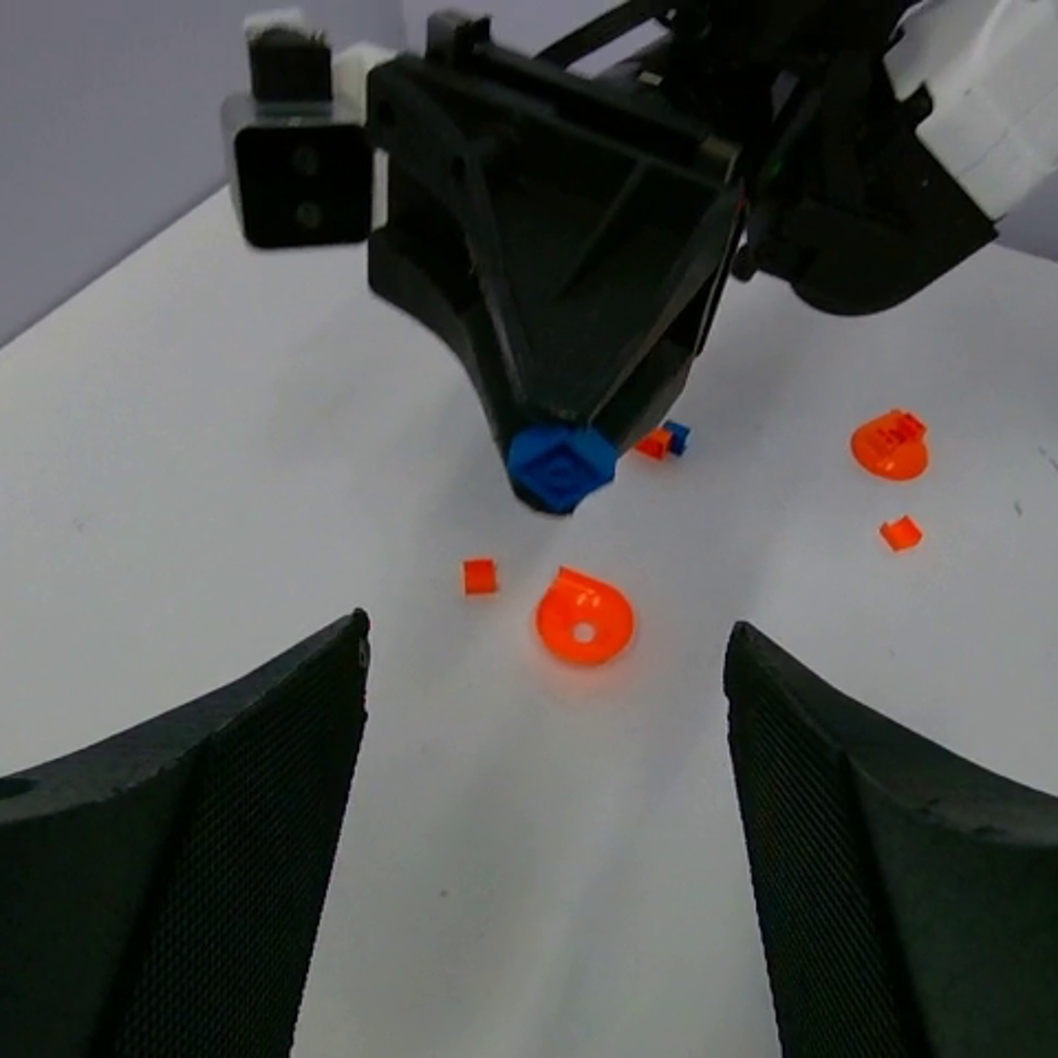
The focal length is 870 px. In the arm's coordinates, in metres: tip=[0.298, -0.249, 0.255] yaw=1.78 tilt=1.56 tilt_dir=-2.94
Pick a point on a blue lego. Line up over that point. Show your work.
Blue lego: pixel (563, 463)
Spot straight below the gripper: (538, 968)
Error right in the picture ≈ 0.003 m
Error up in the picture ≈ 0.038 m
Picture right, in the arm's axes = (cos(yaw), sin(yaw)) = (cos(1.78), sin(1.78)) = (-0.208, 0.978)
Picture up, in the arm's axes = (-sin(yaw), cos(yaw)) = (-0.978, -0.208)
Move = error right * picture right + error up * picture up = 0.003 * (-0.208, 0.978) + 0.038 * (-0.978, -0.208) = (-0.038, -0.005) m
Goal = tip + move = (0.298, -0.249) + (-0.038, -0.005) = (0.260, -0.254) m
Distance to move = sqrt((-0.038)^2 + (-0.005)^2) = 0.038 m
Already lined up (within 0.02 m)? 0.038 >= 0.02, so no
